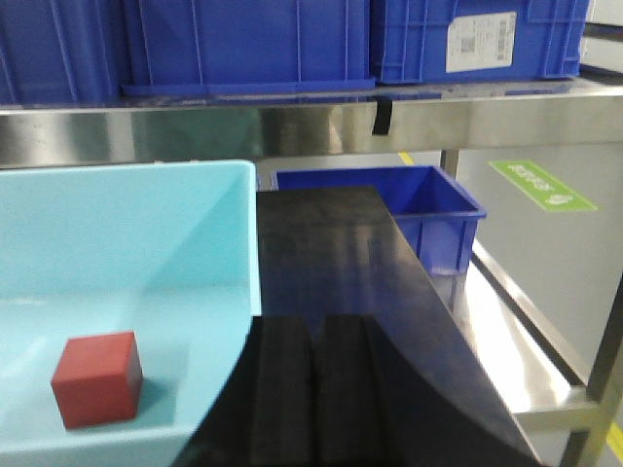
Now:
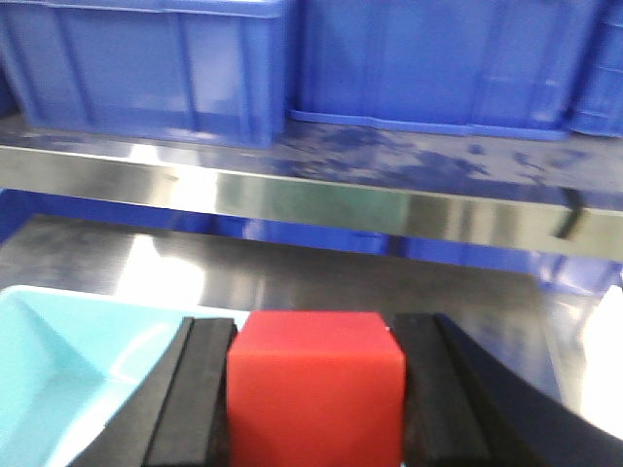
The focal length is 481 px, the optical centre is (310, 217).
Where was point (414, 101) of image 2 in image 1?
[242, 67]
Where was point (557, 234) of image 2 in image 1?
[377, 132]
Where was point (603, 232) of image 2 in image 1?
[409, 121]
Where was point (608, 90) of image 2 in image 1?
[399, 42]
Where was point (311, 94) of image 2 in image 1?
[141, 70]
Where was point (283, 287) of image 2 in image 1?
hidden
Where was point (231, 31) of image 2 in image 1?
out of view
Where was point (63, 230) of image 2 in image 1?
out of view
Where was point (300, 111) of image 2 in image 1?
[134, 86]
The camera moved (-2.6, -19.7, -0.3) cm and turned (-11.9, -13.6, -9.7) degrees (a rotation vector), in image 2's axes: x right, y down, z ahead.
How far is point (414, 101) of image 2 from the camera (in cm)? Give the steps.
Match in image 1: (242, 67)
Lens distortion: small
Without the rotation = (242, 67) rotated by (11.9, 13.6, 9.7) degrees = (394, -53)
Parallax in y = -53 - 101 = -154 px
Pixels from centre = -53 - 217 = -270 px
Depth = (focal length * move down - pixels from centre * move ahead) / parallax = (481 * (-19.7) - (-270) * (-0.3)) / (-154) = (-9475.7 - 81) / (-154) = -9556.7 / (-154) = 62.1 cm
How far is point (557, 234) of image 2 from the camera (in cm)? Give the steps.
Match in image 1: (377, 132)
Lens distortion: small
Without the rotation = (377, 132) rotated by (11.9, 13.6, 9.7) degrees = (533, 38)
Parallax in y = 38 - 234 = -196 px
Pixels from centre = 38 - 217 = -179 px
Depth = (focal length * move down - pixels from centre * move ahead) / parallax = (481 * (-19.7) - (-179) * (-0.3)) / (-196) = (-9475.7 - 53.7) / (-196) = -9529.4 / (-196) = 48.6 cm
